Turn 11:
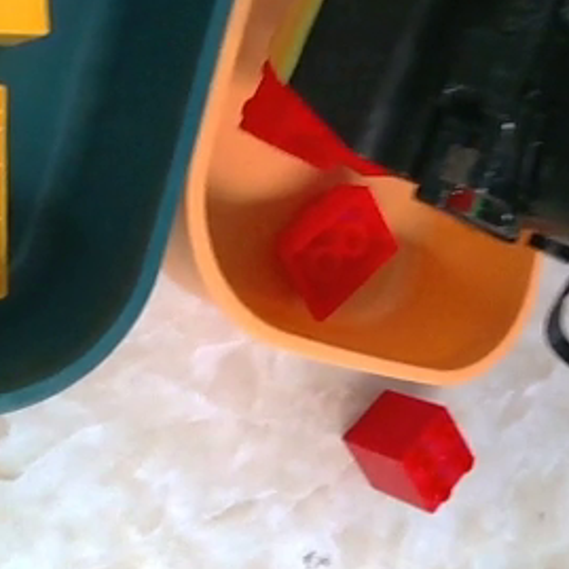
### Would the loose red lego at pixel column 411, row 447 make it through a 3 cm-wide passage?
No.

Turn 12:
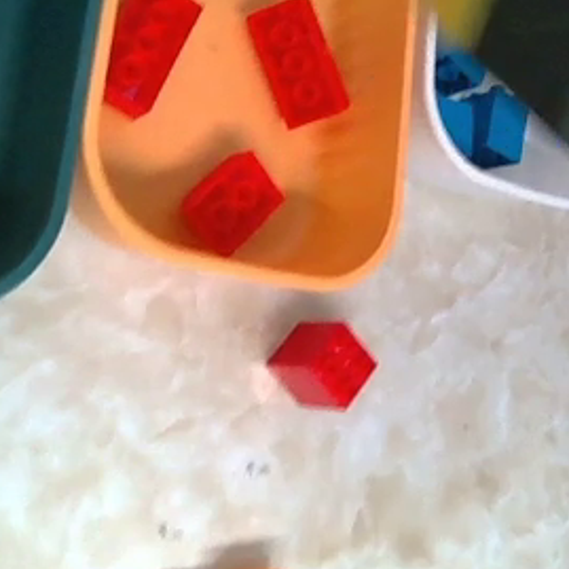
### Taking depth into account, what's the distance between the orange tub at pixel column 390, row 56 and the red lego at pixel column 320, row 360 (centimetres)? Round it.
16 cm.

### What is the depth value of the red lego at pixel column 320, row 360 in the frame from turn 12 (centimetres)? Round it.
40 cm.

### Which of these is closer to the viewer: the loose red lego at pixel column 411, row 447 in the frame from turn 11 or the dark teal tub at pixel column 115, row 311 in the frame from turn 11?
The dark teal tub.

